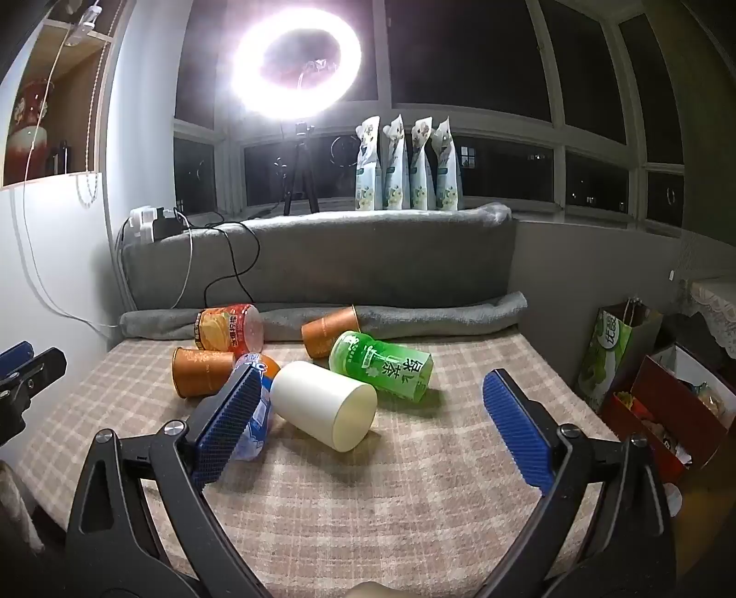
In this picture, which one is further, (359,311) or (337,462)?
(359,311)

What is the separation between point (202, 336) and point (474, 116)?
1271mm

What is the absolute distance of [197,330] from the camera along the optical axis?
0.373 m

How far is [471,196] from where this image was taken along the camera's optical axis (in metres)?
1.160

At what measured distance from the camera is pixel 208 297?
489 mm

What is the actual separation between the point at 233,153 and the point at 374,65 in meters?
0.726

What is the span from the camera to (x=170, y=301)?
1.613ft

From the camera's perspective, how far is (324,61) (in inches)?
18.49

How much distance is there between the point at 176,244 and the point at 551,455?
0.593 meters

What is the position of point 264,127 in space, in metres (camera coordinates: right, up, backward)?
(-0.453, 0.707, -1.017)

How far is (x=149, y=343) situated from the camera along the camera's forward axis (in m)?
0.434

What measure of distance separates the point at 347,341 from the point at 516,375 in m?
0.231

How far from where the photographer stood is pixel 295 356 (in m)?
0.415

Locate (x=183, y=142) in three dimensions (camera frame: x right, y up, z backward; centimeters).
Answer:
(-66.8, 53.5, -75.3)

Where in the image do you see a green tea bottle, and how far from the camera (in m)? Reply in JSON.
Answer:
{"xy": [384, 366], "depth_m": 0.307}

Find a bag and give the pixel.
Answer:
(621, 350)

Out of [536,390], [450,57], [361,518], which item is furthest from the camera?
[450,57]

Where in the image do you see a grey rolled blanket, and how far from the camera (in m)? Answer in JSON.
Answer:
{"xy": [437, 313], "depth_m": 0.434}

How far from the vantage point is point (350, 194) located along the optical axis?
118.5cm

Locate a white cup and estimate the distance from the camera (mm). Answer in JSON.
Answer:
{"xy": [324, 405], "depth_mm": 230}
